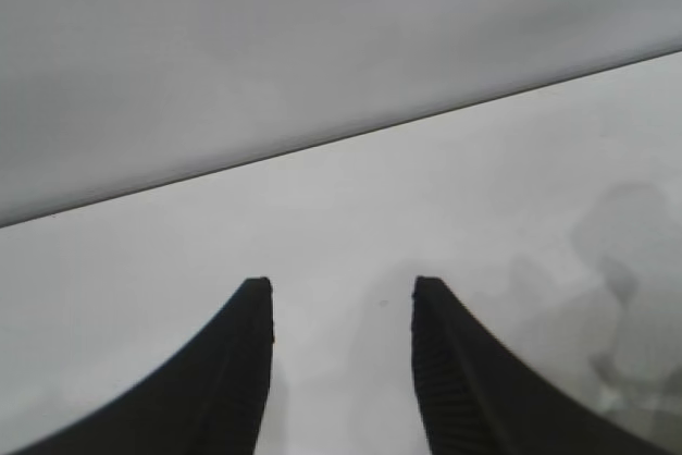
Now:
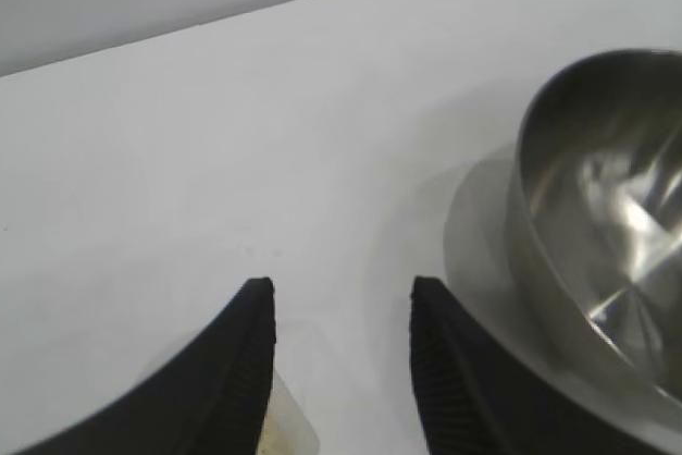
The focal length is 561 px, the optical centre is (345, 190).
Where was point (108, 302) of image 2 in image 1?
out of view
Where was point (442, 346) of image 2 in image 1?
on the gripper
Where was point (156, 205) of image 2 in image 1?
hidden
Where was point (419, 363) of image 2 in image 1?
on the gripper
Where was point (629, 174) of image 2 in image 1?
out of view
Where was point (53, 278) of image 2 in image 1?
out of view
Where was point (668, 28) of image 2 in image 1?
out of view
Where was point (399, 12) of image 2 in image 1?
[503, 141]
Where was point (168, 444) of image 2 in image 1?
on the gripper
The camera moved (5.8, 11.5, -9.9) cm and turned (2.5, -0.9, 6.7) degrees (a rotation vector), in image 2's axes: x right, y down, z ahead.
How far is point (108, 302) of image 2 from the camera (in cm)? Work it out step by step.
Same point in image 1: out of view, so can't triangulate
Depth by eye ≈ 30.9 cm
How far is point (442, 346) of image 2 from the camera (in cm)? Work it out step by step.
Same point in image 1: it moves with the camera, so can't triangulate
Depth by eye ≈ 9.6 cm
